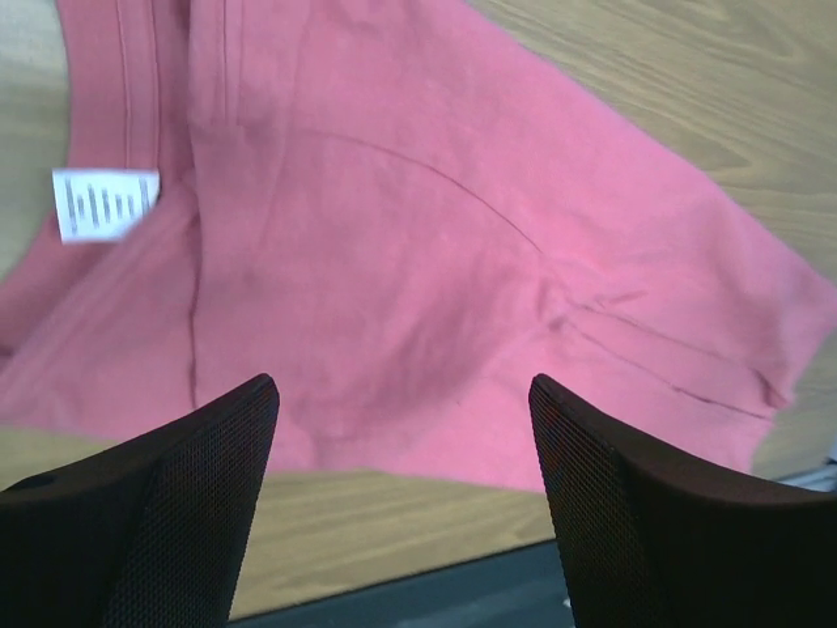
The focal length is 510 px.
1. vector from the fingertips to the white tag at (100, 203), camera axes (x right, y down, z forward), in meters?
(-0.114, -0.062, 0.040)
